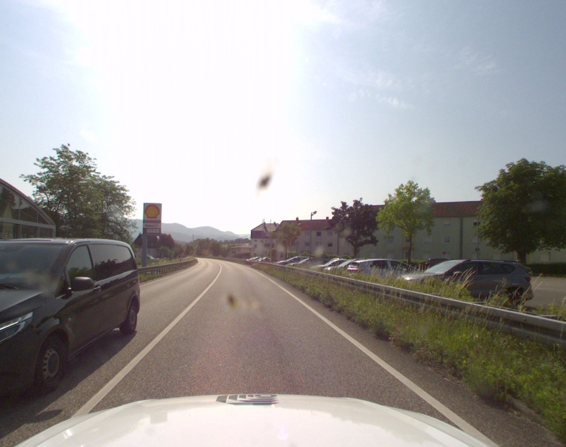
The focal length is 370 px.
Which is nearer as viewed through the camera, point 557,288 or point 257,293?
point 257,293

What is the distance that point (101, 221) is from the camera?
6058 centimetres

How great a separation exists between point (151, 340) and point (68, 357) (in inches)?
76.0

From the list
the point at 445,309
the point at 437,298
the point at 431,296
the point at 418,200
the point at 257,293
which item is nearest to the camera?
the point at 445,309

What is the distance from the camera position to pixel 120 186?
67.7m

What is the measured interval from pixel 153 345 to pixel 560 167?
162ft

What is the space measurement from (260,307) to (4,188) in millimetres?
20717

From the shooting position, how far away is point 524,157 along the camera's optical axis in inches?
1848

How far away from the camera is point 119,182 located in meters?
67.1

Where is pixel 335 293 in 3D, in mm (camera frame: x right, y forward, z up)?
(1517, 11404, -2147)

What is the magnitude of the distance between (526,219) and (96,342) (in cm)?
5168

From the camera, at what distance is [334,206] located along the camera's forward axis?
5347 cm

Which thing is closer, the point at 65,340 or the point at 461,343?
the point at 65,340

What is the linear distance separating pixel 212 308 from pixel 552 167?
46.7 meters

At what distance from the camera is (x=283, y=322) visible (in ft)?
28.0

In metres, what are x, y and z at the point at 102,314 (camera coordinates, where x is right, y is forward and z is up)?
(-2.85, 5.43, -1.41)

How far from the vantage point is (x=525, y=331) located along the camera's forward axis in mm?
4657

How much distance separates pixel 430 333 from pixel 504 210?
156ft

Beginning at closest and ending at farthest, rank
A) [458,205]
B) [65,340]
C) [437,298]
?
1. [65,340]
2. [437,298]
3. [458,205]

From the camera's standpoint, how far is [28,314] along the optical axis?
166 inches

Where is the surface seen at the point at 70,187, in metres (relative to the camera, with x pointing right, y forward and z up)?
(-30.32, 50.04, 5.02)

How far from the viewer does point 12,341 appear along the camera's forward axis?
13.6 ft

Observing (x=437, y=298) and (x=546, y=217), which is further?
(x=546, y=217)
